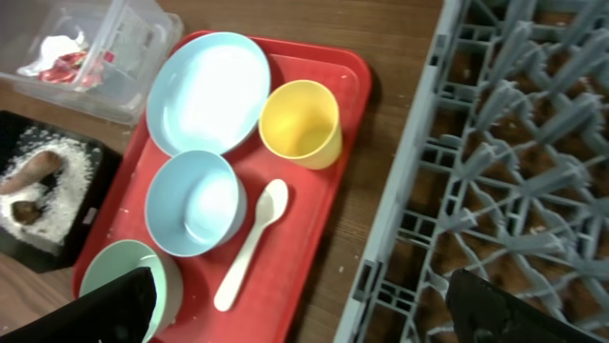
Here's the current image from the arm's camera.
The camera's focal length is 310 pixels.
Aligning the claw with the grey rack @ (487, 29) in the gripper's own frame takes 0.193 m right and 0.073 m up.
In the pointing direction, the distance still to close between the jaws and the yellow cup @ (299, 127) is 0.257 m.
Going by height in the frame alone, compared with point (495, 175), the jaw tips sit lower.
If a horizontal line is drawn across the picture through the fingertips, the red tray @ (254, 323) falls below it.
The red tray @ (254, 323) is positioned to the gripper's left.
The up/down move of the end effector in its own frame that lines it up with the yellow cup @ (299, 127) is 0.027 m down.
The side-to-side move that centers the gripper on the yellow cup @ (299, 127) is 0.004 m left.
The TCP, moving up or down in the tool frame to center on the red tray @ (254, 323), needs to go 0.212 m down.
